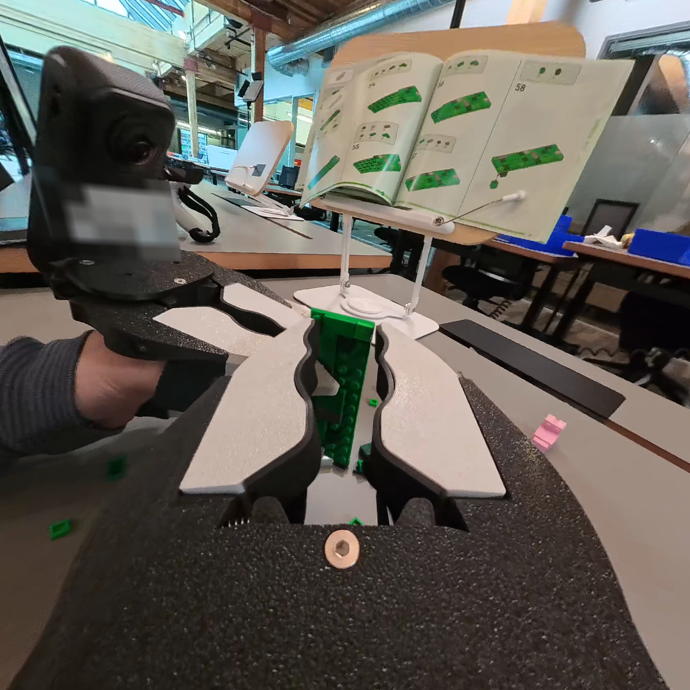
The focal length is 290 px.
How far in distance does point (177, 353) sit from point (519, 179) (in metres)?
0.393

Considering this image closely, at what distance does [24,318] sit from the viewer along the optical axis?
1.077 ft

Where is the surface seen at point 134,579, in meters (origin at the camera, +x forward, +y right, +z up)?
(0.049, -0.035, -0.039)

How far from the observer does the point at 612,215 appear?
2.019 meters

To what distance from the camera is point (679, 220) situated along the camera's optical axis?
254.5cm

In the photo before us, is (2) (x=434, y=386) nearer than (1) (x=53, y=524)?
Yes

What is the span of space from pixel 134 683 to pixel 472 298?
248.1cm

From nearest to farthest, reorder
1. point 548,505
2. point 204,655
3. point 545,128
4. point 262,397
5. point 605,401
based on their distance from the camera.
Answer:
point 204,655 < point 548,505 < point 262,397 < point 545,128 < point 605,401

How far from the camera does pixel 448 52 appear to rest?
365 millimetres

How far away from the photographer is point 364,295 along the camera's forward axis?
577 millimetres

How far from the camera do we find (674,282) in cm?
120.0

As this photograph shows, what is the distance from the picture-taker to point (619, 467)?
0.910 feet

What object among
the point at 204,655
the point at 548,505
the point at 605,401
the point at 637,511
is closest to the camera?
the point at 204,655

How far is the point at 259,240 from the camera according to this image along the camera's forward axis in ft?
2.137

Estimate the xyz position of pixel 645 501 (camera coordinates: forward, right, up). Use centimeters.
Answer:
(24.6, 25.2, -13.2)

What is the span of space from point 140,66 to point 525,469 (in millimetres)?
7652

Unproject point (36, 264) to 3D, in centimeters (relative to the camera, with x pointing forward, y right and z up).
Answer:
(15.6, -16.4, 4.3)

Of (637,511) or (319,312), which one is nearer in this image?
(319,312)

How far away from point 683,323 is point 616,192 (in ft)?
8.159

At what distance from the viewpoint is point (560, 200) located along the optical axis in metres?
0.320

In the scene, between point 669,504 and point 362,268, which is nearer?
point 669,504

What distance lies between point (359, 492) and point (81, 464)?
0.188m

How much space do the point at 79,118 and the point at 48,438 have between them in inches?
6.01
